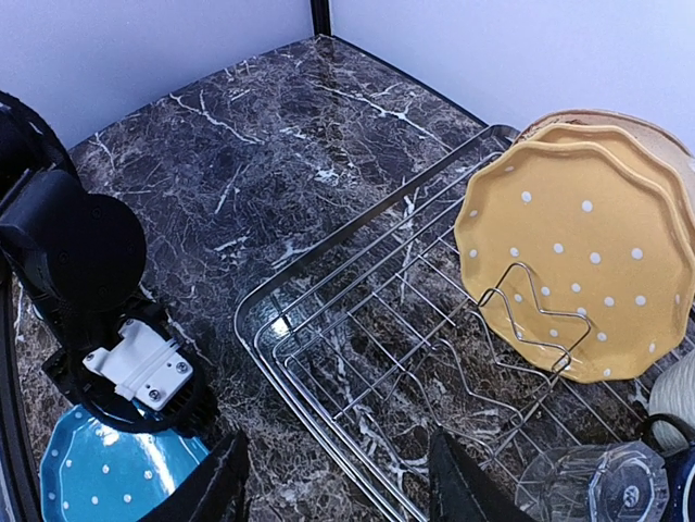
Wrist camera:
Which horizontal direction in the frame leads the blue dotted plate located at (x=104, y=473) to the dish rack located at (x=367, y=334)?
Right
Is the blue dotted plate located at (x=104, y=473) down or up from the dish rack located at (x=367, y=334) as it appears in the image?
Down
